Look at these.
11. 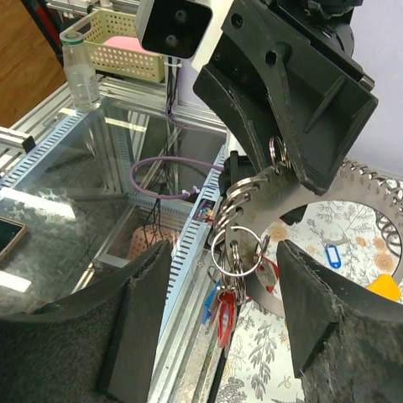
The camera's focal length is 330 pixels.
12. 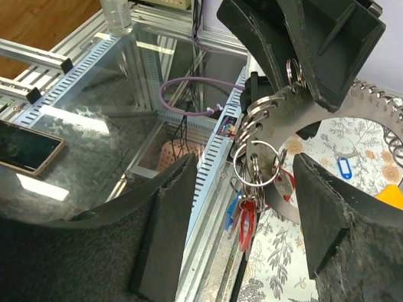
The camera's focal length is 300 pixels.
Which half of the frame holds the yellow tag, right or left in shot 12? right
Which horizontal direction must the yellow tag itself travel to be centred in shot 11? left
